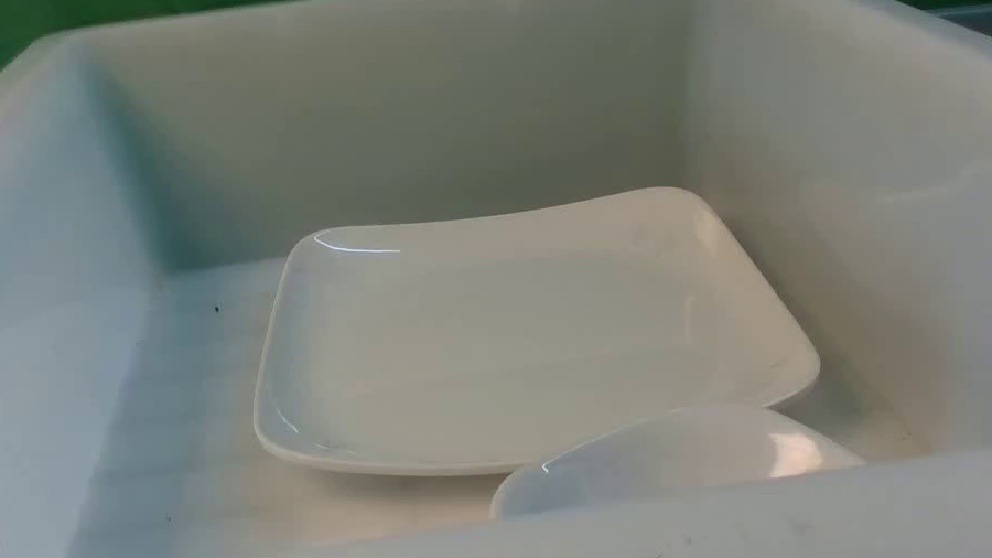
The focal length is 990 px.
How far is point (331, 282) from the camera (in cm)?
53.4
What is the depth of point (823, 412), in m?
0.414
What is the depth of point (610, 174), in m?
0.604
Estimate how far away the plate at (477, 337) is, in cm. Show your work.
Real span ≈ 23.3 cm
Opposite edges: (260, 371), (781, 304)
Apparent span = √((781 − 260)² + (371 − 304)²) = 525 px
Depth = focal length × real span ÷ apparent span = 990 × 23.3 ÷ 525 = 43.9 cm
